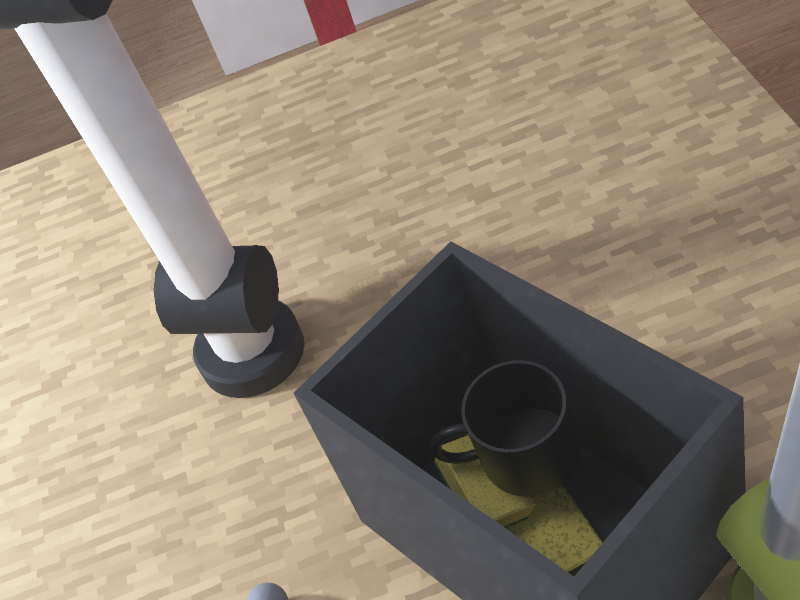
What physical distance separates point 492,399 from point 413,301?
4.52 inches

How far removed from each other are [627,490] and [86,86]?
0.603 m

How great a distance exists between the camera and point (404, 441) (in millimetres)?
1091

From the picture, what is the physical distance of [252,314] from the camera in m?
1.166

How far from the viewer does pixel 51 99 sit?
113.69 inches

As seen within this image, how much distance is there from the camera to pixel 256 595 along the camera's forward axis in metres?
1.047

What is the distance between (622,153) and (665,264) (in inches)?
7.27

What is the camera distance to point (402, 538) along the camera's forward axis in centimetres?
103.9

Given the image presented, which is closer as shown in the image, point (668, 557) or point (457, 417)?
point (668, 557)

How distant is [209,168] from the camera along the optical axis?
152.1 centimetres

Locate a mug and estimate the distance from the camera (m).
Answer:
[514, 422], 1.047 m

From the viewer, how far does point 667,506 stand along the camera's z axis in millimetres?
833

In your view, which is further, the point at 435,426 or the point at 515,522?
the point at 435,426

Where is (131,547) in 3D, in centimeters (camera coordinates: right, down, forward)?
(-27.3, 25.2, 116.2)

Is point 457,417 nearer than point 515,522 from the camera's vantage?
No

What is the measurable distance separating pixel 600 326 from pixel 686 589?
0.234 meters

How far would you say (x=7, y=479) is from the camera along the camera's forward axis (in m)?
1.259

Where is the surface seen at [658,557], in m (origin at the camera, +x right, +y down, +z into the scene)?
(0.196, 0.195, 0.866)
